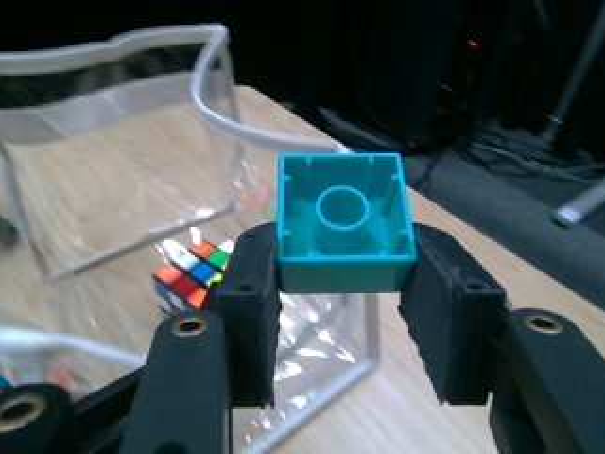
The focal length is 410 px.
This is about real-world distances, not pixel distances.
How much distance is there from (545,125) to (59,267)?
227.8 centimetres

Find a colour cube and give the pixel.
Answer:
(188,275)

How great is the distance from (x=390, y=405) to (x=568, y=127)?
201.5 cm

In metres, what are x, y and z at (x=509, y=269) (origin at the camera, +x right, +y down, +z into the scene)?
(0.218, 0.045, 0.429)

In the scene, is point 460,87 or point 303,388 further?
point 460,87

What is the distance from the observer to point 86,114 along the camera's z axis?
30.1cm

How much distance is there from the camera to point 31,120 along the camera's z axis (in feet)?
0.872

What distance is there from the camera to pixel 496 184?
5.630 ft

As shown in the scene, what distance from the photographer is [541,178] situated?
176.8 cm

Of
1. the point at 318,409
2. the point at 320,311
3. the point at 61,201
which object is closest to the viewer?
the point at 318,409

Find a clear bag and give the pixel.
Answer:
[110, 161]

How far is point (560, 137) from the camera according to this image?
74.91 inches

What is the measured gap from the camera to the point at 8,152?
10.89 inches

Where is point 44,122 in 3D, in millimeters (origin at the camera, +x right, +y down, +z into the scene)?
(-171, -70, 273)

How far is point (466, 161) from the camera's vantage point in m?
1.840

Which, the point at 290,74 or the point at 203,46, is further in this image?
the point at 290,74

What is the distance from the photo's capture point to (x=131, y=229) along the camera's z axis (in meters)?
0.442

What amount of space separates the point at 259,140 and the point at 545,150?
2.133m

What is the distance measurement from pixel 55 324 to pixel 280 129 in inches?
15.56

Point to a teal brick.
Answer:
[343, 222]
